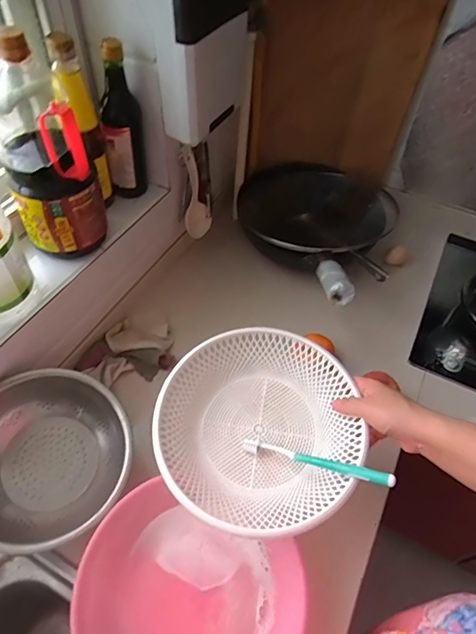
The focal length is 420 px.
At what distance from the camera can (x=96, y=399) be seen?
1.986ft

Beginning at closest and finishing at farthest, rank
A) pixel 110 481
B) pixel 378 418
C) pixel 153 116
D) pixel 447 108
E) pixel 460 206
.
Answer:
pixel 378 418 → pixel 110 481 → pixel 153 116 → pixel 447 108 → pixel 460 206

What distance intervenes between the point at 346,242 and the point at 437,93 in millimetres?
407

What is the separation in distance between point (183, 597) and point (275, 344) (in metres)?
0.341

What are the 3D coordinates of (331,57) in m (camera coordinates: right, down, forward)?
(0.231, -0.643, 1.041)

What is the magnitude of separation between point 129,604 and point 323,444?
30.1 cm

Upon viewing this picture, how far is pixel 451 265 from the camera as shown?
1.070 meters

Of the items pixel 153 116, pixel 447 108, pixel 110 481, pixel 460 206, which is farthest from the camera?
pixel 460 206

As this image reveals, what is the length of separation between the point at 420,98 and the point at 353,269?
0.500 m

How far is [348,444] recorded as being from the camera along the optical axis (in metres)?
0.526

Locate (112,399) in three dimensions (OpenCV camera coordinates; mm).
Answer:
(-179, 118, 602)

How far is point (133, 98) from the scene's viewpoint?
0.689 meters

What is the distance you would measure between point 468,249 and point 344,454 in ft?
2.388

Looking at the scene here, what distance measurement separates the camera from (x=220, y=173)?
0.949 metres

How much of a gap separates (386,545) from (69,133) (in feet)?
3.973

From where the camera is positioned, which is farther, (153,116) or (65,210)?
(153,116)

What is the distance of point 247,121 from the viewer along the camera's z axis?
2.911 feet

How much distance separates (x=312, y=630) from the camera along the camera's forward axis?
21.94 inches

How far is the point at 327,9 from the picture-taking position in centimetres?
93.9

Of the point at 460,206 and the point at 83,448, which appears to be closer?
the point at 83,448

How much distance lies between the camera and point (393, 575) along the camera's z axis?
108.1cm

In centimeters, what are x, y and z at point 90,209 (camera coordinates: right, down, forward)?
(-22.0, -16.0, 62.7)
